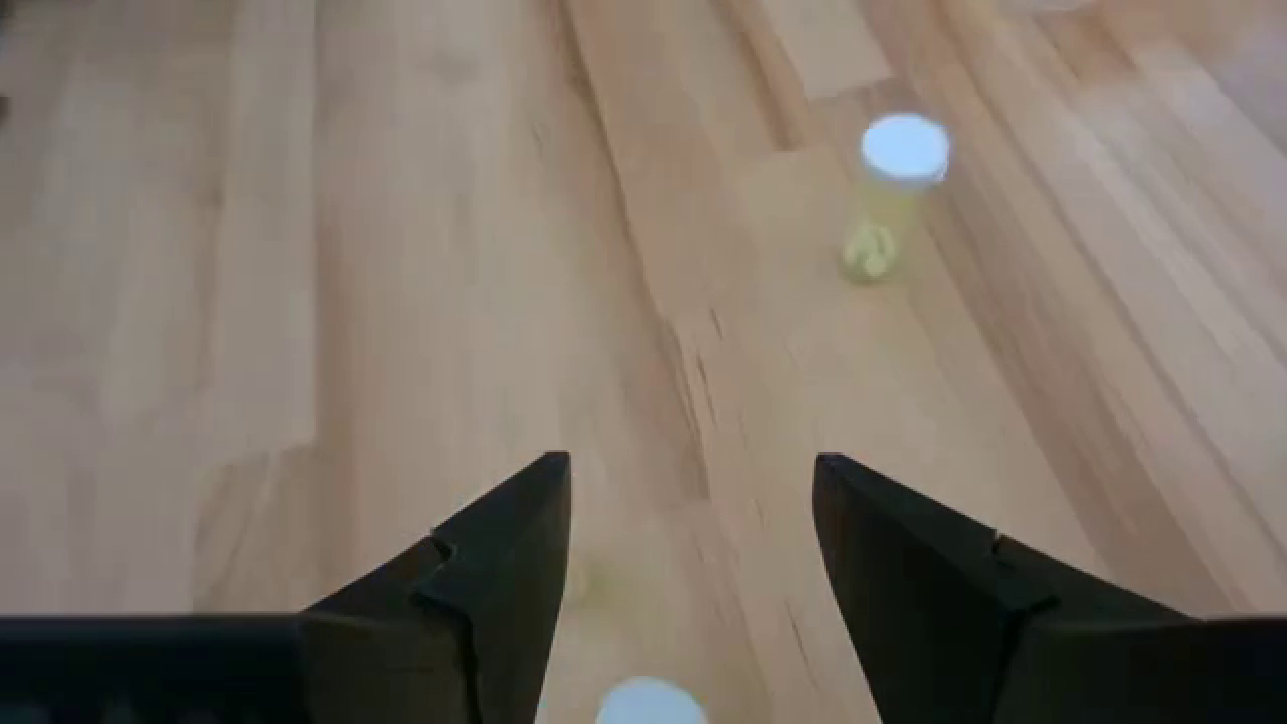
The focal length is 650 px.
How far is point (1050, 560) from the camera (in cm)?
6.9
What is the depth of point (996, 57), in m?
0.295
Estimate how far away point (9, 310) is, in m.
0.295
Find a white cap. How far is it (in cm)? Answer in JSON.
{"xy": [905, 153], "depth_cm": 20.1}
